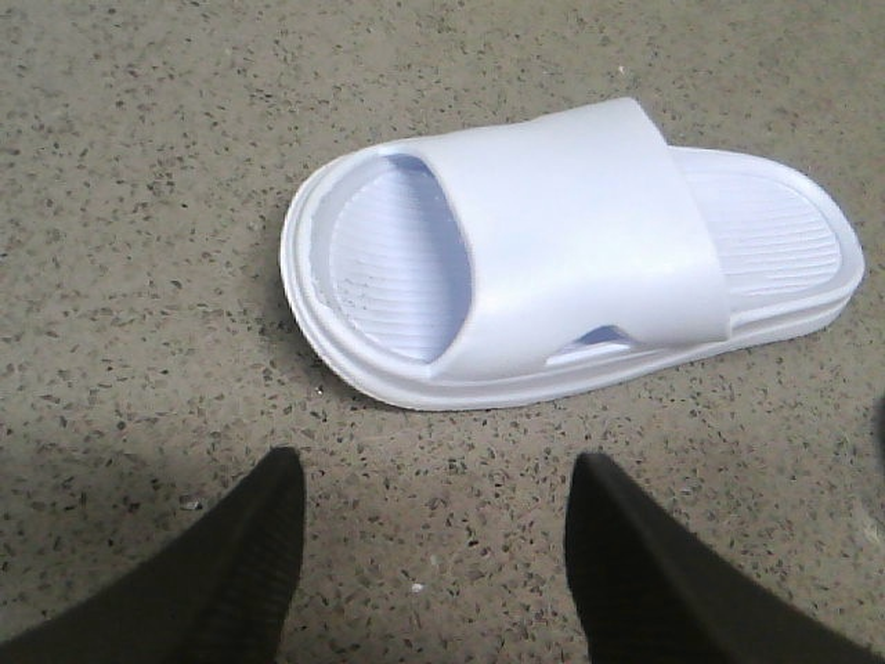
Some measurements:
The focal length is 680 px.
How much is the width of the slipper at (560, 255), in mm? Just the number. 93
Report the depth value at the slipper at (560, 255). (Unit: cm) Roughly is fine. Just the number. 20
